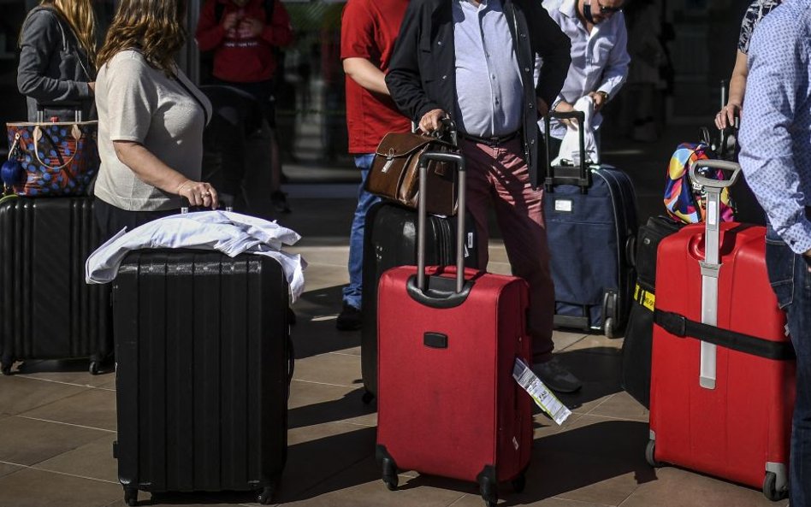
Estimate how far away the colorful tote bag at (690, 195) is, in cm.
514.1
